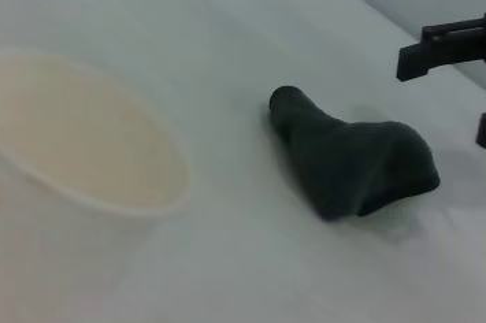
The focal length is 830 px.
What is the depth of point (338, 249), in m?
0.44
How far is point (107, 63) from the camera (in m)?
0.47
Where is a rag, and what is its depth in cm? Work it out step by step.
Location: (355, 159)
Edge pixels: (288, 164), (399, 122)
Span in pixels = sqrt((399 - 288)**2 + (164 - 122)**2) = 119 px
True span ~ 6.9 cm
Distance = focal length * true span / span in pixels = 830 * 6.9 / 119 = 48.1 cm
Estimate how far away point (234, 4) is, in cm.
68.0
